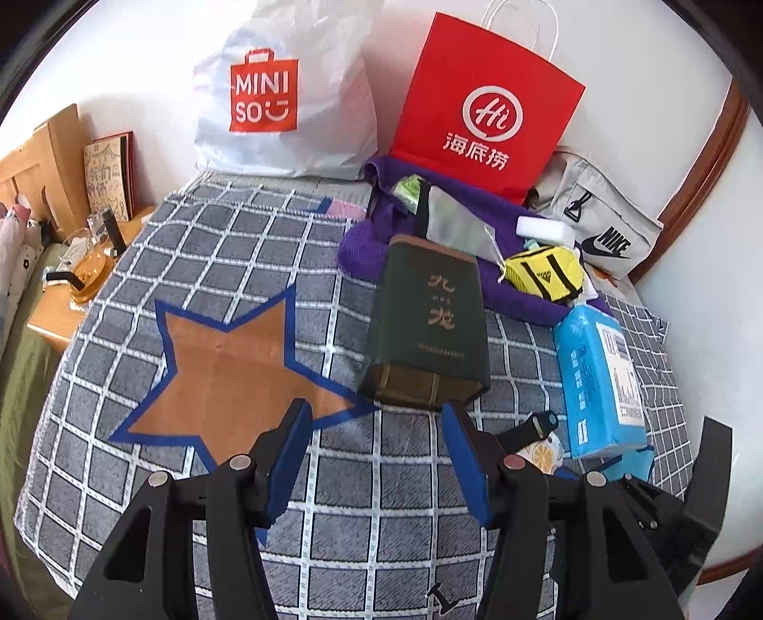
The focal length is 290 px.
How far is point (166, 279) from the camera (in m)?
0.217
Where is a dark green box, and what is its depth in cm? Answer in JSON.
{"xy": [429, 329], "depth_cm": 18.2}
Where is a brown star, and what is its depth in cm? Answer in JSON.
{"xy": [229, 367], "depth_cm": 19.6}
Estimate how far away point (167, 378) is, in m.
0.176
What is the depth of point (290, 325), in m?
0.228
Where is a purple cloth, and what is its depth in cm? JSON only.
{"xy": [362, 248], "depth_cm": 25.3}
